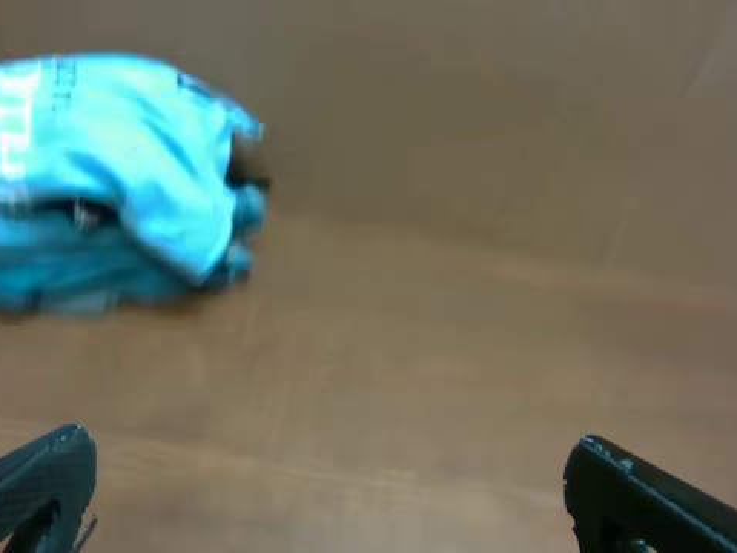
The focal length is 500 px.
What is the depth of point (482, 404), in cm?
37.1
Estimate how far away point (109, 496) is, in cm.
25.9
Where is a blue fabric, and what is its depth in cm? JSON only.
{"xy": [99, 129], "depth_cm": 34.6}
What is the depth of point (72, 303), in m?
0.374
